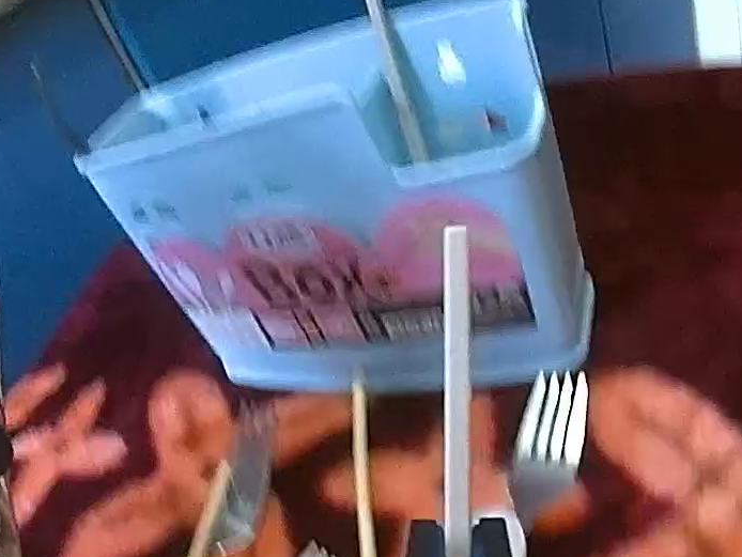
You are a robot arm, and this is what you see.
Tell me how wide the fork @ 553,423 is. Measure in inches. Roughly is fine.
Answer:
About 1 in.
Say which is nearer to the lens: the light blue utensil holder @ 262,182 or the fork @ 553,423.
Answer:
The light blue utensil holder.
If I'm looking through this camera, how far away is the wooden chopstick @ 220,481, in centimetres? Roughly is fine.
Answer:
About 28 cm.
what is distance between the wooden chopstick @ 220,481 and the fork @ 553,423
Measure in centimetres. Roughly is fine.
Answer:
About 15 cm.
